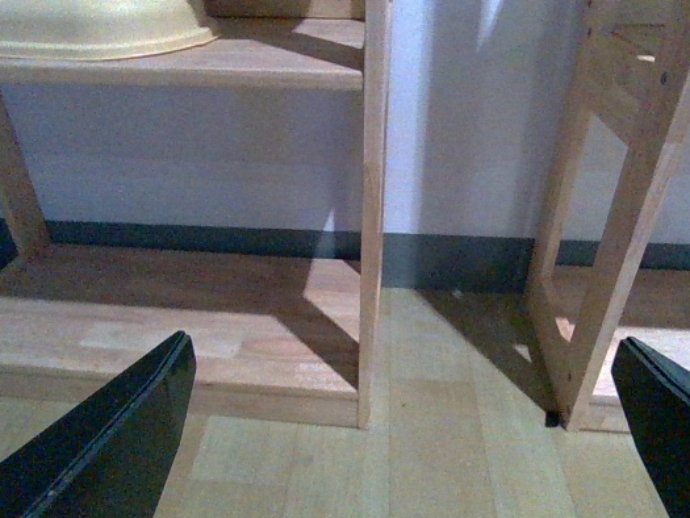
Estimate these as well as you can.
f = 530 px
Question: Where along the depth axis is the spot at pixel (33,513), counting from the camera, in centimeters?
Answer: 6.0 cm.

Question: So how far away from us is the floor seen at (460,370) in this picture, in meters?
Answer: 0.789 m.

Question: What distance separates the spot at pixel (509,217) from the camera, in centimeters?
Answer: 85.3 cm.

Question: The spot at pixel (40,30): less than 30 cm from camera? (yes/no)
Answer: No.

